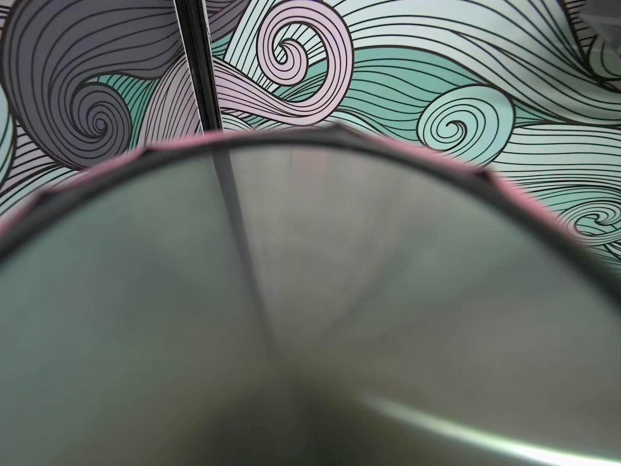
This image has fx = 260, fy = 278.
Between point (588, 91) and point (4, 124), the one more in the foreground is point (4, 124).
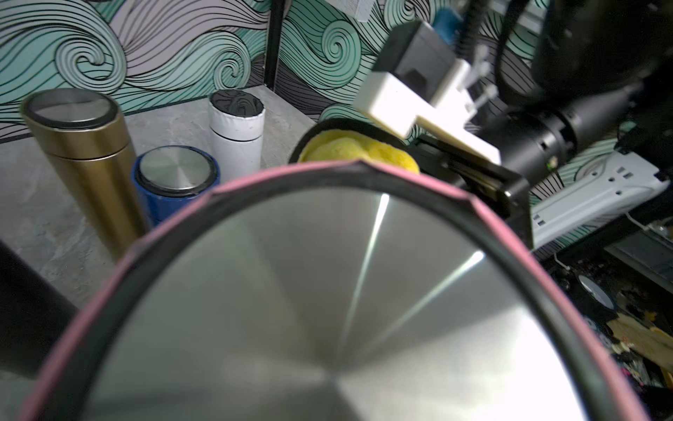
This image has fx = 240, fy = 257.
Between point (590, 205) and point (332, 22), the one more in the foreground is point (590, 205).
